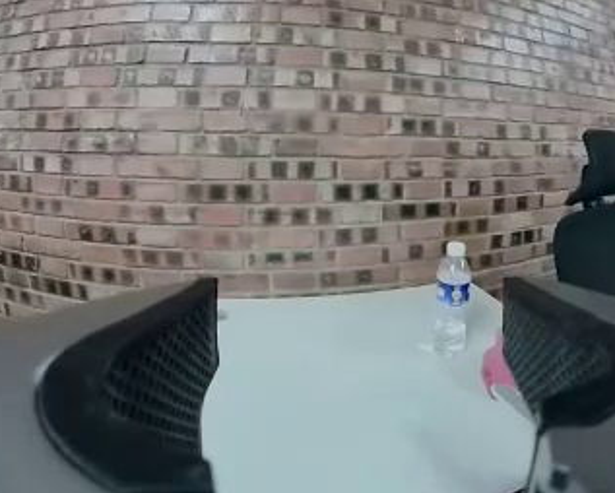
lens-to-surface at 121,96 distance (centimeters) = 65.6
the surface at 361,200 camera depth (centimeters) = 76.3
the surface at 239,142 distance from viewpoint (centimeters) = 70.6
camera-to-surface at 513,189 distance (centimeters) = 77.9
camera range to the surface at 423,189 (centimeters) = 76.2
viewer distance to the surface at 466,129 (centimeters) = 71.6
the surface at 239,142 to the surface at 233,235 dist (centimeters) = 23.9
